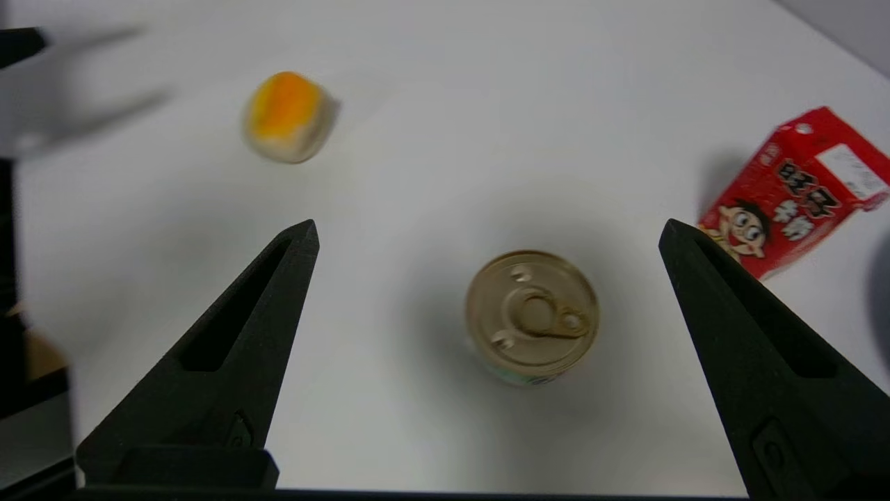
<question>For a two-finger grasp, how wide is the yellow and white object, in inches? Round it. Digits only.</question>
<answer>2</answer>
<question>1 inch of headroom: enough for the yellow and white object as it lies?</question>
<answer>Nope.</answer>
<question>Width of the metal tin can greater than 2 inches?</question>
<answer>Yep.</answer>
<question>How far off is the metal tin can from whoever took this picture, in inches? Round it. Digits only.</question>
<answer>9</answer>
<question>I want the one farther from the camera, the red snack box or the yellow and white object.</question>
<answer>yellow and white object</answer>
